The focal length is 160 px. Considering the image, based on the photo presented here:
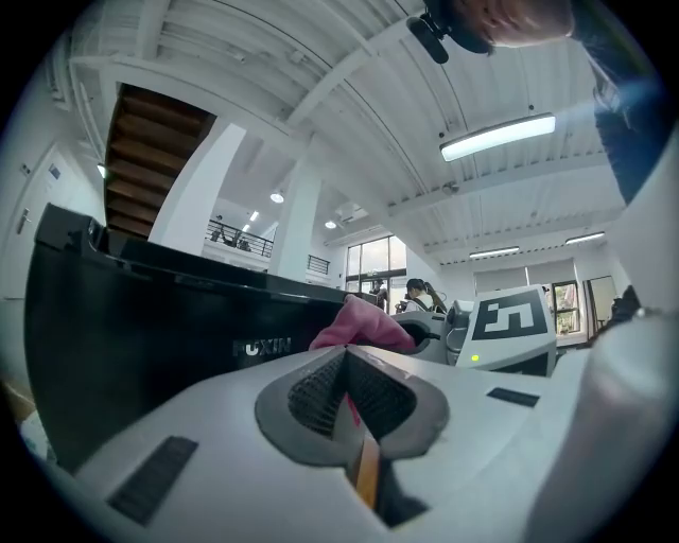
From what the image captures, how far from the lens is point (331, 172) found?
5.595 feet

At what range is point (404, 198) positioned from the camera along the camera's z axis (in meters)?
2.346

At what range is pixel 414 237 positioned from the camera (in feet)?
10.864

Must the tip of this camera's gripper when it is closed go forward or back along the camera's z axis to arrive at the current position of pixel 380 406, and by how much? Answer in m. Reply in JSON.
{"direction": "back", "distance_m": 0.039}

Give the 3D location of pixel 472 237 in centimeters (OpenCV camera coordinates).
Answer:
(298.6, -69.3, 308.1)

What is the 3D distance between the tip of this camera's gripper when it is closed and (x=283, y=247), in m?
1.090

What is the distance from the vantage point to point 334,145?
1.586 meters

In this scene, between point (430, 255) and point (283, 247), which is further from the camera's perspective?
point (430, 255)

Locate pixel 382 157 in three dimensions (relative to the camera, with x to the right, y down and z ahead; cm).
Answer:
(47.1, -132.2, 168.2)

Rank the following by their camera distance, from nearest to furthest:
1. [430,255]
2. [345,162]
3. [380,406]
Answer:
[380,406] < [345,162] < [430,255]

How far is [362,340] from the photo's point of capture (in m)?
0.162

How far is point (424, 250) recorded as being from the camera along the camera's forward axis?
12.706 feet

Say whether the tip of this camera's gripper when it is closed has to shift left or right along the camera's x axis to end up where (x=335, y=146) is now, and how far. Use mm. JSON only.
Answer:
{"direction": "left", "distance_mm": 96}

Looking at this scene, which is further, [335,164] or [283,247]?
[335,164]

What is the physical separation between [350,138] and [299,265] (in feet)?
4.911

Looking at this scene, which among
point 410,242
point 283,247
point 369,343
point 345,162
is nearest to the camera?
point 369,343

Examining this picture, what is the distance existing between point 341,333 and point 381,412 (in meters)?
0.080

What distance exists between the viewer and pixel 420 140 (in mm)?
1365

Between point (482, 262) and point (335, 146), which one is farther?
point (482, 262)

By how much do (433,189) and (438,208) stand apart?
1.688 ft

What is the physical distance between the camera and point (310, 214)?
1.294m

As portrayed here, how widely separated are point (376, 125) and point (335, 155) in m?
0.572

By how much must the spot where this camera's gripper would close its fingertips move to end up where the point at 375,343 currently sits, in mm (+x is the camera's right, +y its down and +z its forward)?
(27, 31, 55)

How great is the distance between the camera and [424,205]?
2116 mm

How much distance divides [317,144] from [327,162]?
0.759 ft

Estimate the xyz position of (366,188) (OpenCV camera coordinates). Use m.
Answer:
(0.326, -1.111, 2.109)

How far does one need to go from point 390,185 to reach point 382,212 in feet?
1.478
